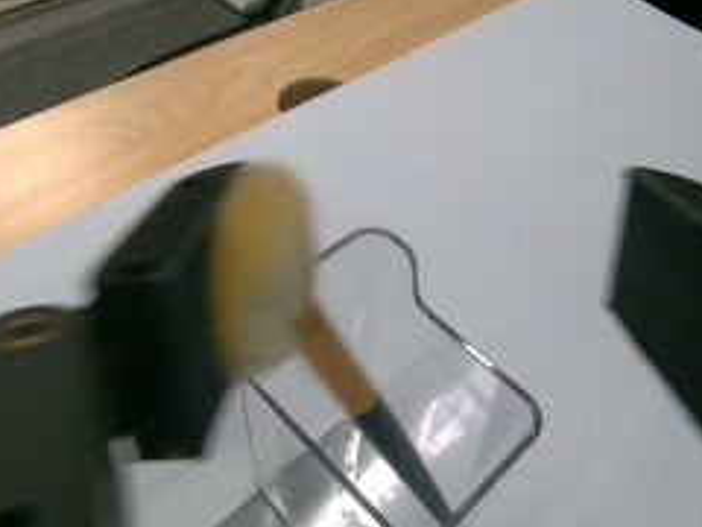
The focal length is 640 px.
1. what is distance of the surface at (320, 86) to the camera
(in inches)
15.5 inches
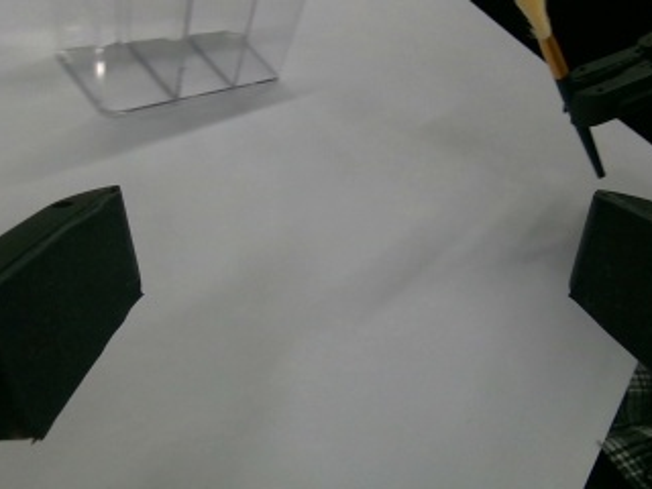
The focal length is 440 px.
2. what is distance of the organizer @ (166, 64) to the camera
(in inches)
9.3 inches
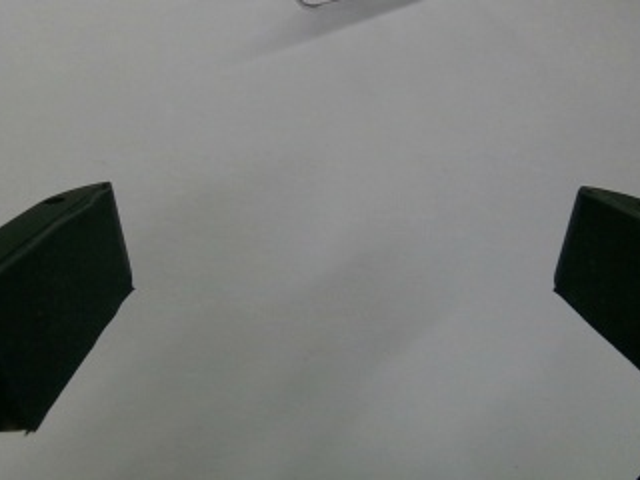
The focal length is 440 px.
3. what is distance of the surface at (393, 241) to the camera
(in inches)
8.0 inches
